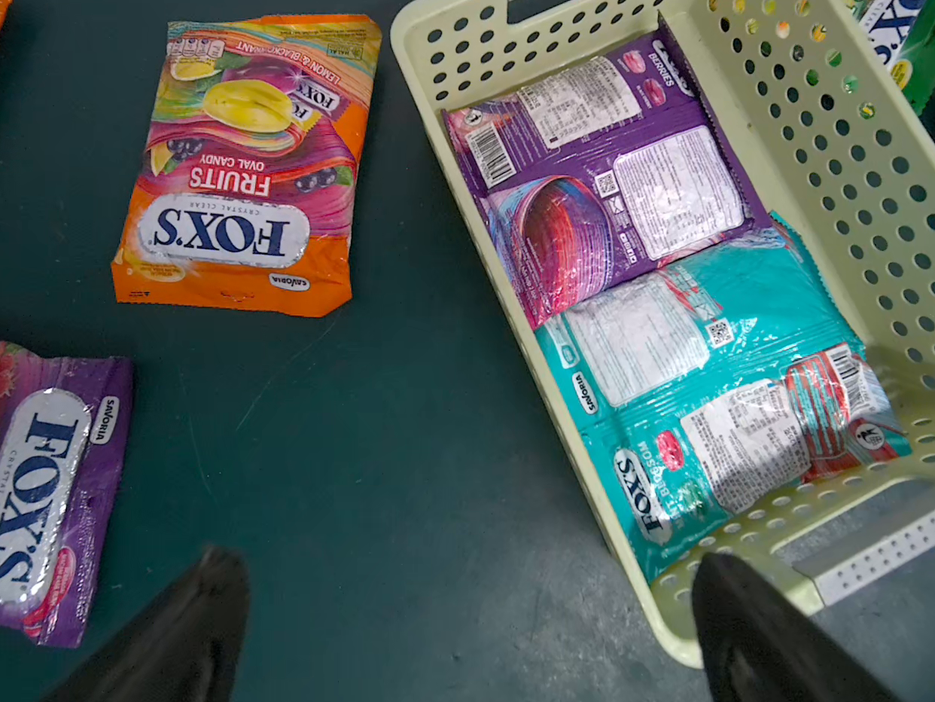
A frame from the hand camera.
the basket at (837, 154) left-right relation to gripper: Right
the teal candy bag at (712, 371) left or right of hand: Right
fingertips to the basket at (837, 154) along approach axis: 21 cm
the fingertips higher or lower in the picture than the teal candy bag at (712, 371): Lower
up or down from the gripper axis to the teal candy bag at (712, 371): Down
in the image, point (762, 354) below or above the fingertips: Above
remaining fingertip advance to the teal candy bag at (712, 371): 15 cm
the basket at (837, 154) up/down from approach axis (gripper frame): Up by 3 cm
